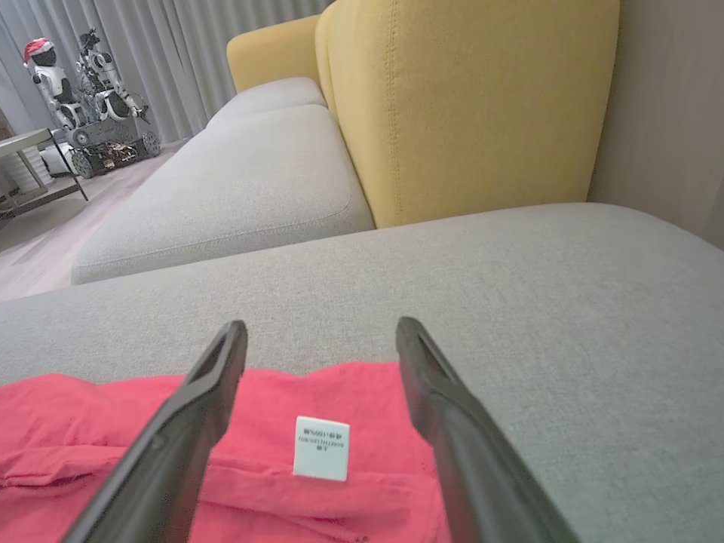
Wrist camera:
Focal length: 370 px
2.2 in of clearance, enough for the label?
yes
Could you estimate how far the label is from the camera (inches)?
7.0 in
